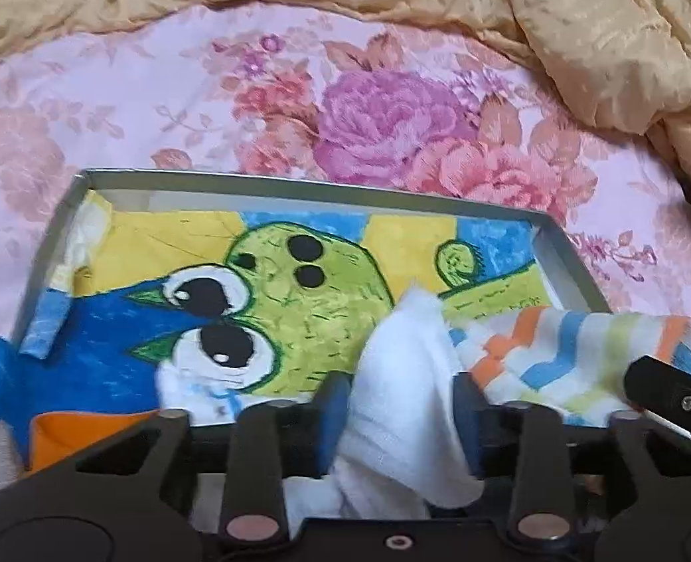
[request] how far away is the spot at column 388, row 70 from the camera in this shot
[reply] around 15.6 inches
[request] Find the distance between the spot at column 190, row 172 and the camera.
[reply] around 12.2 inches
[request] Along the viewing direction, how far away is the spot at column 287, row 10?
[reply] around 16.0 inches
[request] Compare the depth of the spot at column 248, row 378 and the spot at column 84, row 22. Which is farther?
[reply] the spot at column 84, row 22
